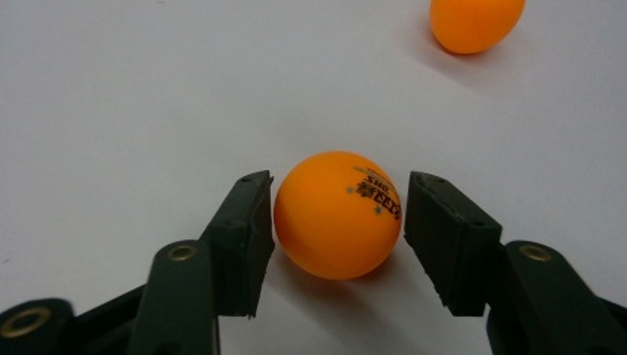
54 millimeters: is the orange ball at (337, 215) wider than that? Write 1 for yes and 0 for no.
0
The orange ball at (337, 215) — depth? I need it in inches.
3.1 inches
